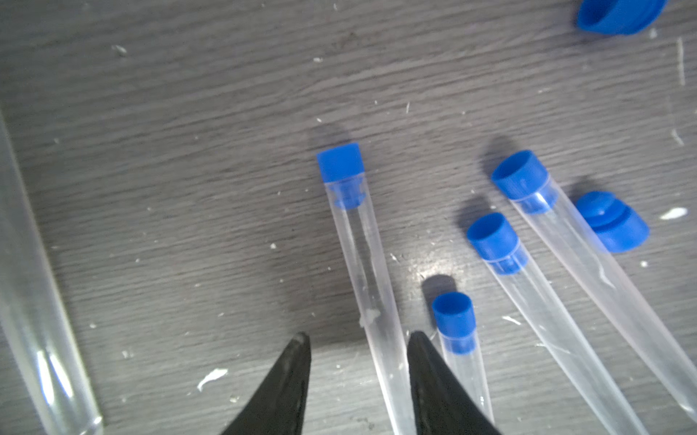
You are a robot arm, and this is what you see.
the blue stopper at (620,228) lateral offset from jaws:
right 10 centimeters
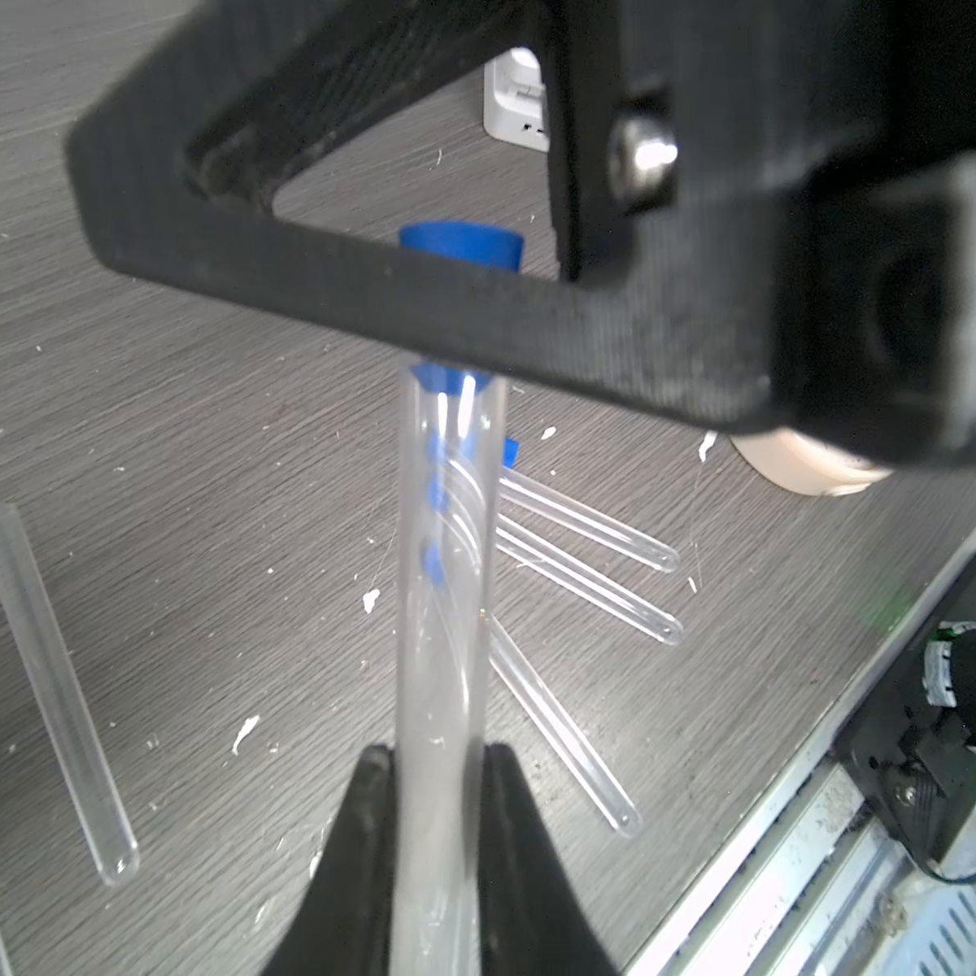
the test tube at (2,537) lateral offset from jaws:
left 18 centimeters
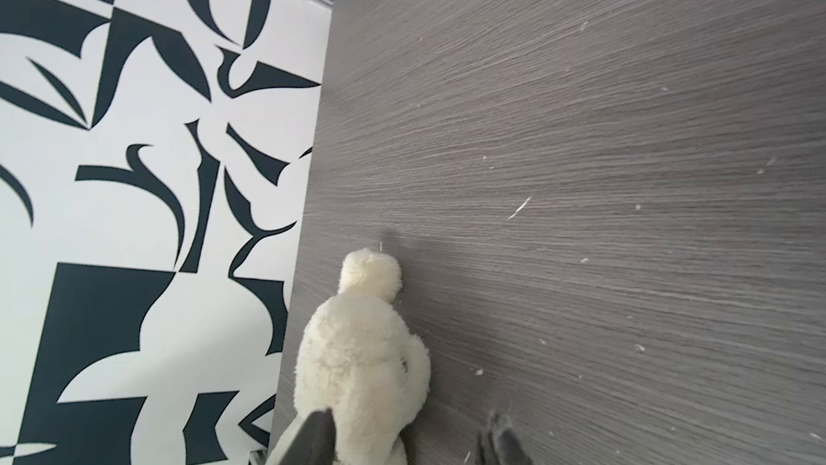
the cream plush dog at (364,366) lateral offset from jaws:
left 4 centimeters
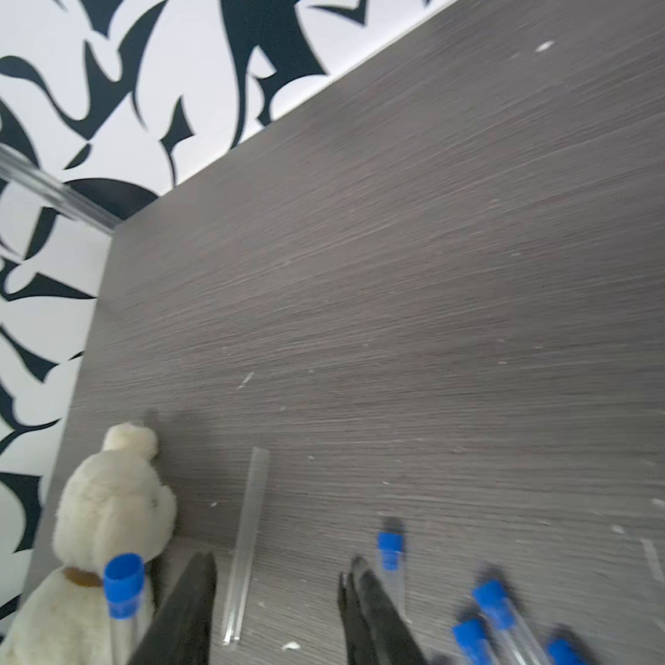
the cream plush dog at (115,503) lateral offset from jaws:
left 15 centimeters
